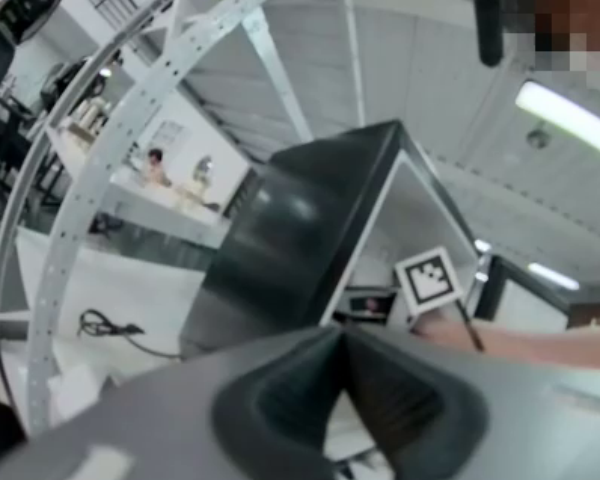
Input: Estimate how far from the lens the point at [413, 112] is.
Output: 193.4 centimeters.
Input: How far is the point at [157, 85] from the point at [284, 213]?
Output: 28.1 centimeters.
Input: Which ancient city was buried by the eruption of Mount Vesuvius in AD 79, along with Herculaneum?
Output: Pompeii
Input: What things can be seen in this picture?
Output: There is a gripper, a dark box-shaped object with an open front, a square black-and-white marker, a curved metal strip with holes, a black cable, an arm and some ceiling lights.
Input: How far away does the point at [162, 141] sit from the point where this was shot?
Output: 377.8 centimeters.
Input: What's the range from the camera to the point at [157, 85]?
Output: 28.1 centimeters.
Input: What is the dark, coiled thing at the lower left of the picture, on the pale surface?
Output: It is a black cable, loosely bundled up.
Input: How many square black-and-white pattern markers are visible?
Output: There is one.
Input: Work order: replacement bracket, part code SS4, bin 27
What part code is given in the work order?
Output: The part code is SS4.
